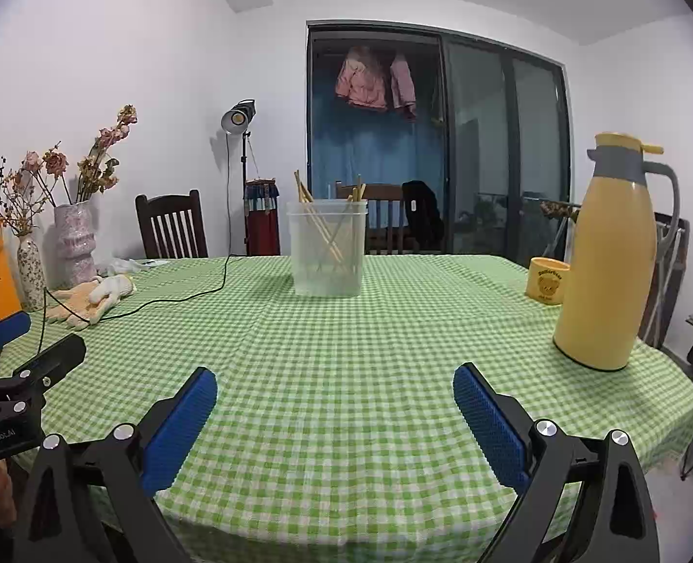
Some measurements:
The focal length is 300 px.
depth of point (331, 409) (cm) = 26.5
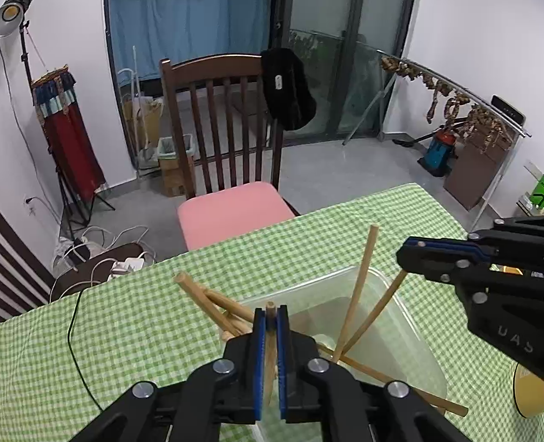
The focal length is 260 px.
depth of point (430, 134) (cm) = 215.1
